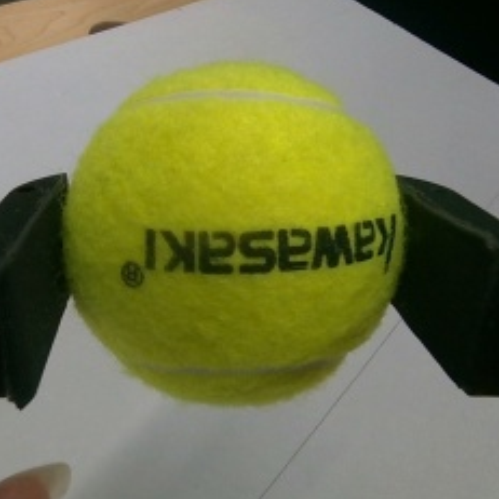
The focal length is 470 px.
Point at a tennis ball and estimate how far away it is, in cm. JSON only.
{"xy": [234, 227], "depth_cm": 6.2}
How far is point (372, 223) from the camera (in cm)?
6.9
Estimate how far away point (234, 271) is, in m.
0.06
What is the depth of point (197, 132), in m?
0.07
